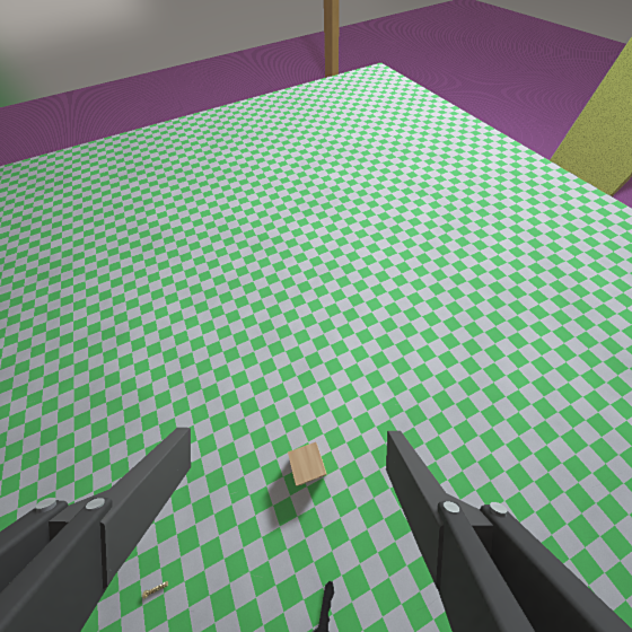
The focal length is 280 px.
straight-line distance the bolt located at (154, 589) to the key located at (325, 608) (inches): 5.2
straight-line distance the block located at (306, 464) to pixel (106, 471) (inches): 7.5
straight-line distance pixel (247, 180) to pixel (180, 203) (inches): 4.8
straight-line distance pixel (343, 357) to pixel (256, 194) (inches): 12.6
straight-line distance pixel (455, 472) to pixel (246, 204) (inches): 17.6
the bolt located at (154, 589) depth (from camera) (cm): 21.3
